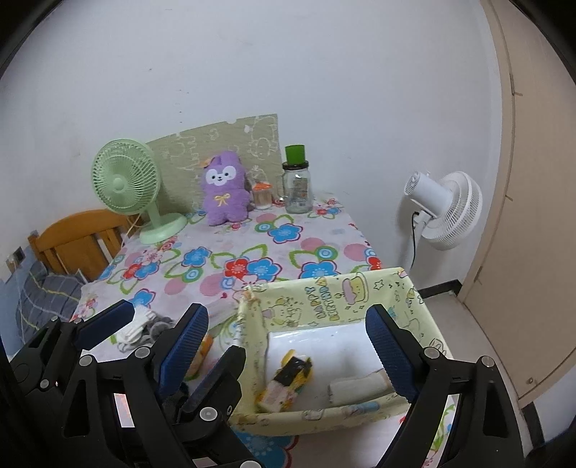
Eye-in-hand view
Q: How far does the spot at pixel [147, 169] lie from the point of view of this shot, in cm? Round it. Format: JSON
A: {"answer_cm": 44}
Q: Measure the straight-line distance from the purple plush at pixel [224, 189] to the white floor fan at pixel [446, 209]. I need it in cm. Round it. Format: JSON
A: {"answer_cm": 68}
Q: Tell me the distance between the white roll at pixel [358, 387] and the green desk fan at pixel [125, 184]. I need it in cm. Round it. Format: JSON
A: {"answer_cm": 61}
Q: What's the camera depth reading for the white floor fan at pixel [446, 209], in cm? Round it. Format: JSON
A: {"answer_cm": 57}
Q: Distance from camera to the spot at pixel [176, 157]: does it exceed 30 centimeters? Format: JSON
A: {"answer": true}
